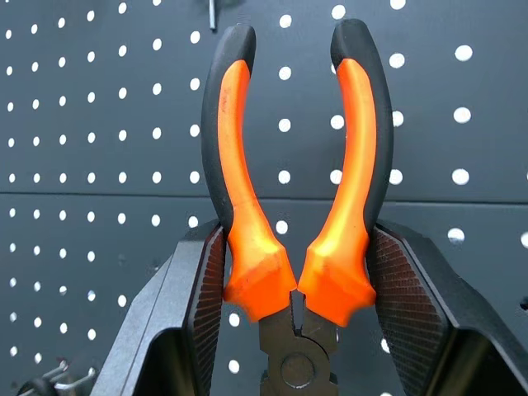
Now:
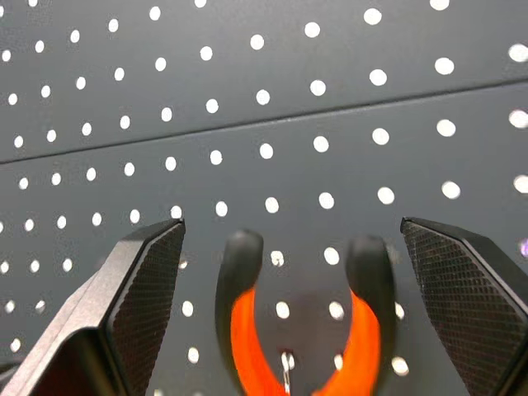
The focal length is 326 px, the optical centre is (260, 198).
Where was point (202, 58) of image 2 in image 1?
hidden
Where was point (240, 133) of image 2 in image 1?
hidden
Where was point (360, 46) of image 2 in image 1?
hidden
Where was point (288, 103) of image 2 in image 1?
[301, 178]
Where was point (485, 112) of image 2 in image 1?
[490, 219]
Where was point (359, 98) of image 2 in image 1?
hidden
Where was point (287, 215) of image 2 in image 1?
hidden
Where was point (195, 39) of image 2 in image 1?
hidden
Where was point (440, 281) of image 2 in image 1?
on the gripper
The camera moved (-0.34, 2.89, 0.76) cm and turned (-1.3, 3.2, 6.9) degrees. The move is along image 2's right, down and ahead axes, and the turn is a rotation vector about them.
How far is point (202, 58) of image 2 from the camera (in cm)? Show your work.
Same point in image 1: hidden, so can't triangulate
Depth by eye ≈ 16.6 cm
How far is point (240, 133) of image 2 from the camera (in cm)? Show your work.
Same point in image 1: hidden, so can't triangulate
Depth by eye ≈ 15.7 cm
